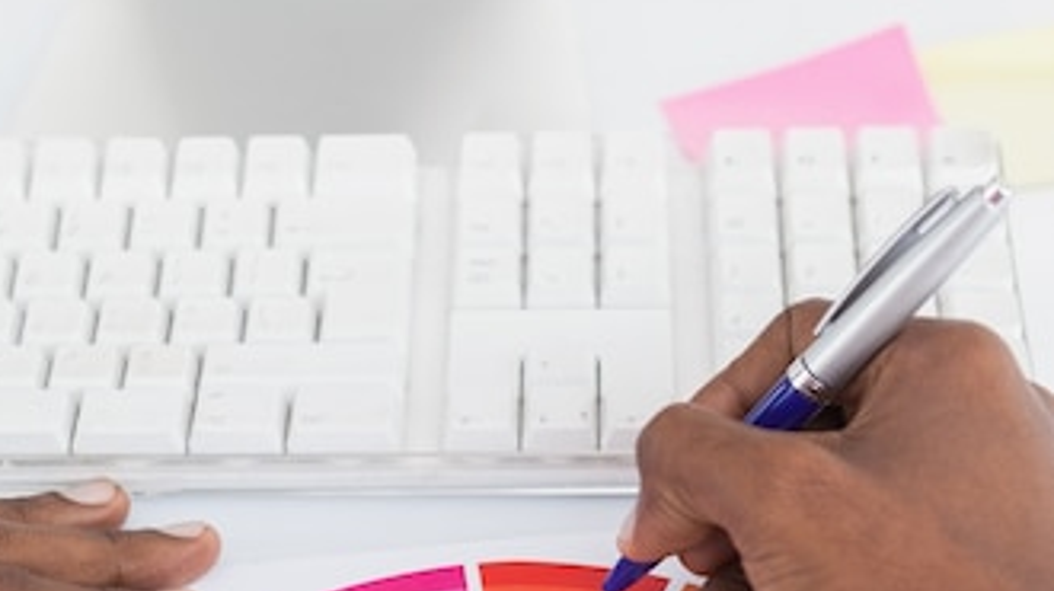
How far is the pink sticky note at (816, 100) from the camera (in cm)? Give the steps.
Endpoints: (681, 151), (923, 72)
Physical size: about 8.6 cm
Size in the image = sqrt((923 - 681)^2 + (151 - 72)^2) = 255 px
Focal length: about 2410 px
Distance = focal length * physical size / size in the image = 2410 * 8.6 / 255 = 81.3 cm
